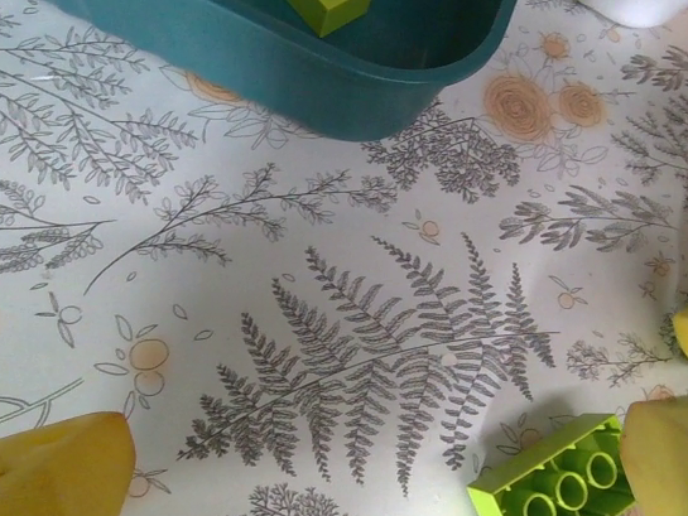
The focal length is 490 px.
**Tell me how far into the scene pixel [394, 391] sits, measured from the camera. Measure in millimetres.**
195 millimetres

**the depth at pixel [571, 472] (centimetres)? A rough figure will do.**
18 centimetres

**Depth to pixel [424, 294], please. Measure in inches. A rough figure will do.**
8 inches

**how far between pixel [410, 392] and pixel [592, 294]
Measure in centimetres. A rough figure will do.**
11 centimetres

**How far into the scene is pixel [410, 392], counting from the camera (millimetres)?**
196 millimetres

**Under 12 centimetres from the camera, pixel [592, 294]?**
nope

